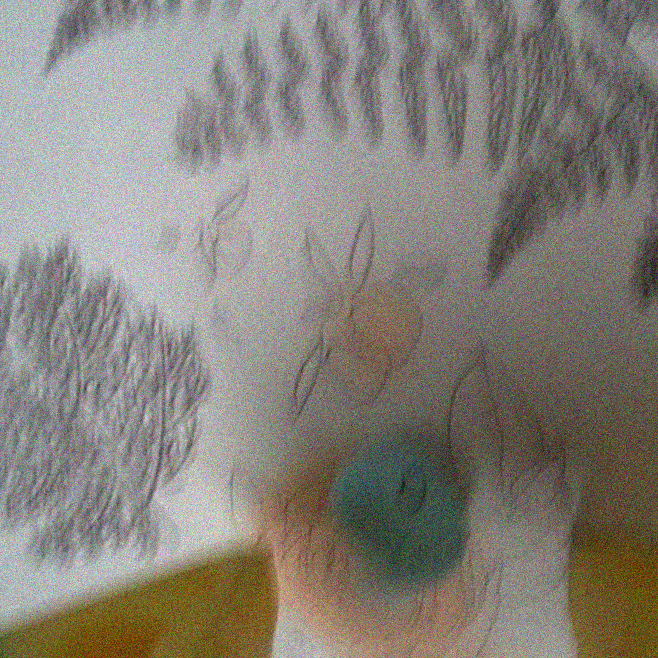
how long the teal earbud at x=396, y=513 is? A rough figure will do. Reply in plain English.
Around 0.02m, longest side.
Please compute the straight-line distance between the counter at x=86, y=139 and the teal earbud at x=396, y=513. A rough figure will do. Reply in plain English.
About 0.07m.
